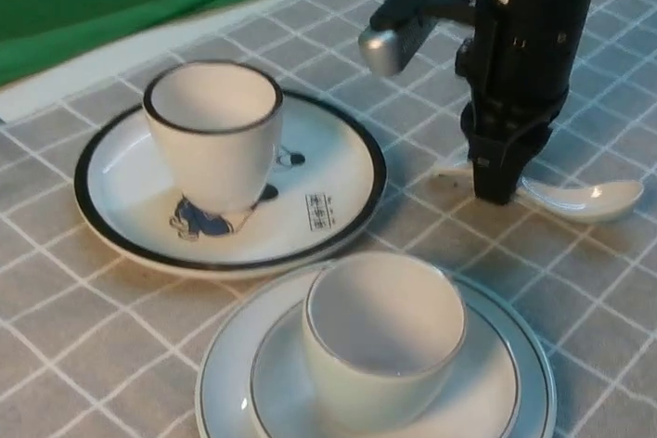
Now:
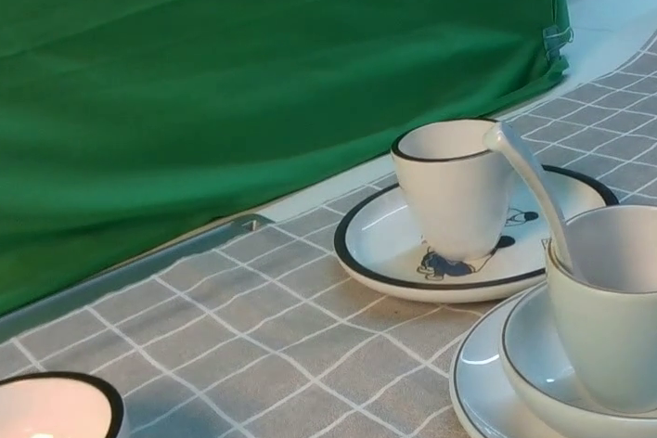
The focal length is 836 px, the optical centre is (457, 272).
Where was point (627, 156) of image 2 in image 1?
[403, 83]
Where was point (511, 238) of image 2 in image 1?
[275, 189]
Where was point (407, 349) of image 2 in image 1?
[154, 331]
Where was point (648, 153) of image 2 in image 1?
[423, 83]
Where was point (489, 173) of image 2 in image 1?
[253, 145]
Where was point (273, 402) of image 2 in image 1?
[2, 390]
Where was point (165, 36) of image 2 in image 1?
out of view
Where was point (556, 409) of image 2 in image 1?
out of view
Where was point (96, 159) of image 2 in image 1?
out of view
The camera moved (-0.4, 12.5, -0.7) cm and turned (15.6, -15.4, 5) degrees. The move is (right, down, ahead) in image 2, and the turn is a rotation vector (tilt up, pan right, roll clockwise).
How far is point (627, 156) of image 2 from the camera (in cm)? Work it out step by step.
Match in image 1: (403, 83)
Lens distortion: small
Without the rotation = (403, 83) rotated by (-15.6, 15.4, -5) degrees = (624, 309)
Disparity in y = 309 − 156 = 153 px
Pixels from centre = 309 − 272 = 37 px
Depth = (focal length × move down − pixels from centre × move ahead) ÷ disparity = (836 × 12.5 − 37 × (-0.7)) ÷ 153 = (10450 − (-25.9)) ÷ 153 = 10475.9 ÷ 153 = 68.5 cm
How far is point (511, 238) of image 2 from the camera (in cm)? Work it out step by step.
Match in image 1: (275, 189)
Lens distortion: small
Without the rotation = (275, 189) rotated by (-15.6, 15.4, -5) degrees = (506, 425)
Disparity in y = 425 − 238 = 187 px
Pixels from centre = 425 − 272 = 153 px
Depth = (focal length × move down − pixels from centre × move ahead) ÷ disparity = (836 × 12.5 − 153 × (-0.7)) ÷ 187 = (10450 − (-107.1)) ÷ 187 = 10557.1 ÷ 187 = 56.5 cm
